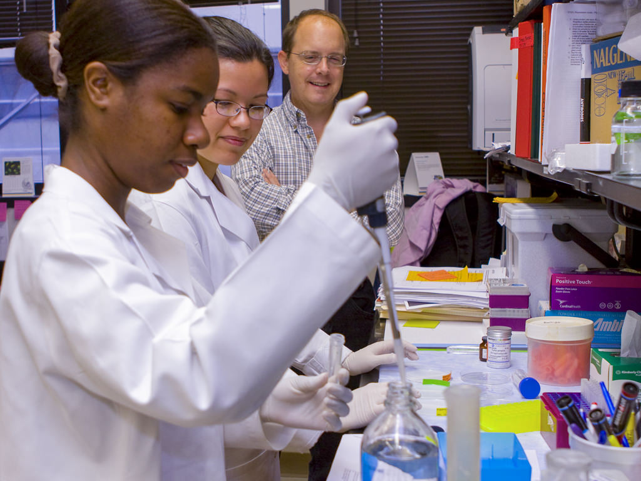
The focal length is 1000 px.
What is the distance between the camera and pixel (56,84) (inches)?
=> 61.0 inches
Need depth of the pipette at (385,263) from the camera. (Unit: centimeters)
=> 146.6 centimeters
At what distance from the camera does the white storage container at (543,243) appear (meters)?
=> 2.717 meters
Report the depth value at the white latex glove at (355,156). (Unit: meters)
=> 1.422 meters
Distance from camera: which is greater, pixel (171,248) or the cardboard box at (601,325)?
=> the cardboard box at (601,325)
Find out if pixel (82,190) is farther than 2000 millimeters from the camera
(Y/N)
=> N
